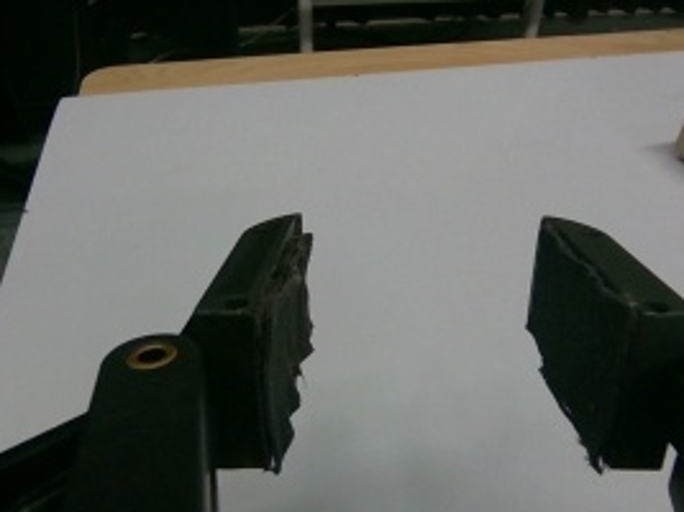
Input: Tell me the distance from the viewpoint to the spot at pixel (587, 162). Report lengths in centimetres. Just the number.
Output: 32.0
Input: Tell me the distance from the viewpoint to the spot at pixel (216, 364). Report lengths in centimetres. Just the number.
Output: 7.7
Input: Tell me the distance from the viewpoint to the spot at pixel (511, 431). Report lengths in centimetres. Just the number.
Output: 19.0
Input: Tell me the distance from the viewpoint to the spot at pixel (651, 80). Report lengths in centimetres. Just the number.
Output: 41.0
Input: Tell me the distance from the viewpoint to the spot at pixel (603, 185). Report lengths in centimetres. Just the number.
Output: 30.4
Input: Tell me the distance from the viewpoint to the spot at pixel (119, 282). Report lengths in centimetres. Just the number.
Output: 24.4
